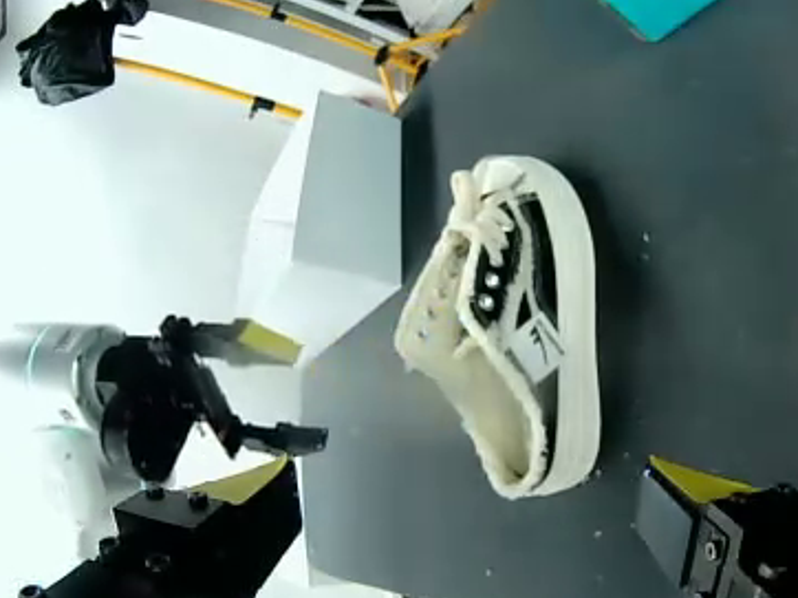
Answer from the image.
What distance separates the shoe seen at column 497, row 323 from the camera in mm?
Roughly 284 millimetres.

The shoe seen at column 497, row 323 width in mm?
roughly 141 millimetres

